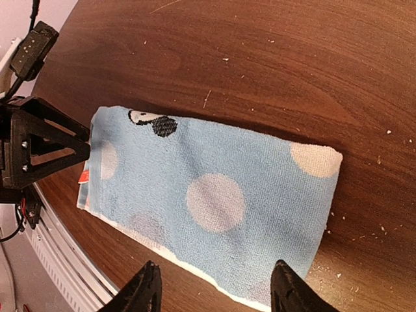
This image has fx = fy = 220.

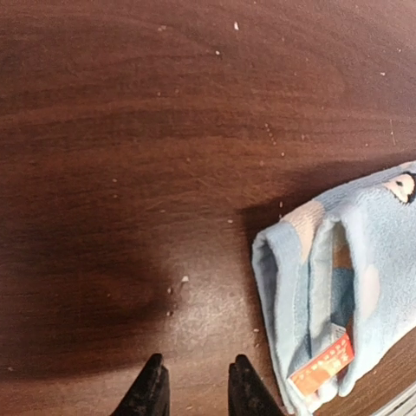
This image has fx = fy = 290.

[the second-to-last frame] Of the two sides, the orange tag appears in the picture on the left.
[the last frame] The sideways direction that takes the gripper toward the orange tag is right.
